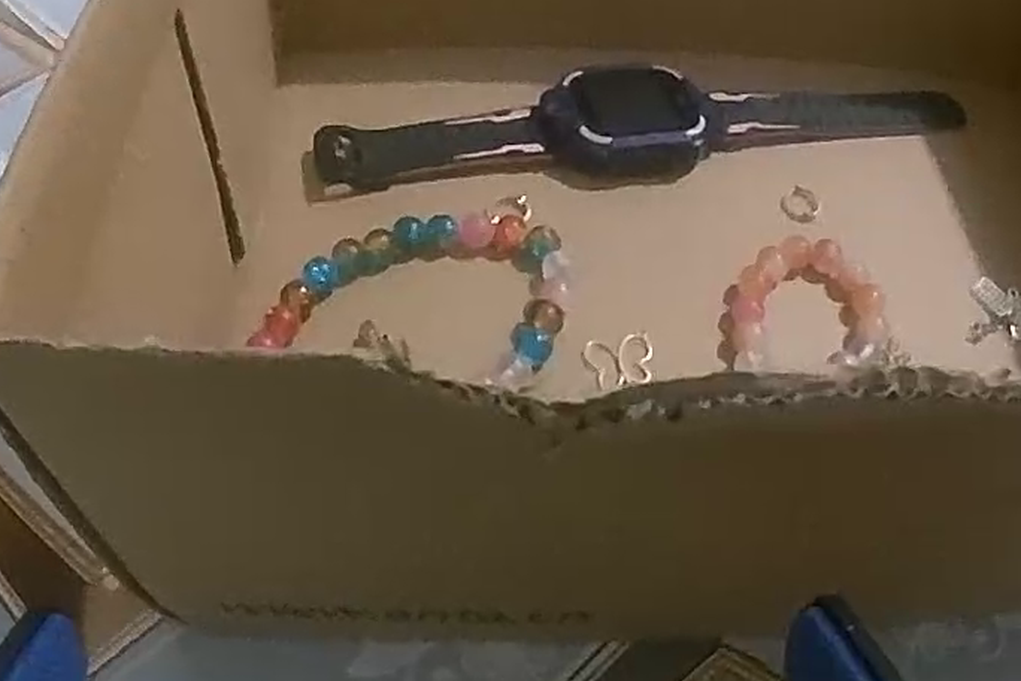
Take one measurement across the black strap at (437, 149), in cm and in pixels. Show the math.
Physical span ≈ 6.9 cm
Edges: (315, 161), (539, 140)
Span in pixels = √((539 - 315)² + (161 - 140)²) = 225 px
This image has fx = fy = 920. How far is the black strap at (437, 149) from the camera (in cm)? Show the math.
Depth = focal length × physical span / span in pixels = 920 × 6.9 / 225 = 28.2 cm
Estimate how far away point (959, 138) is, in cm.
29.0
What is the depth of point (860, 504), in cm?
13.3
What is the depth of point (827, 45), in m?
0.305
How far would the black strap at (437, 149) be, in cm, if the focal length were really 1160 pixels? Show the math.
Depth = focal length × physical span / span in pixels = 1160 × 6.9 / 225 = 35.6 cm
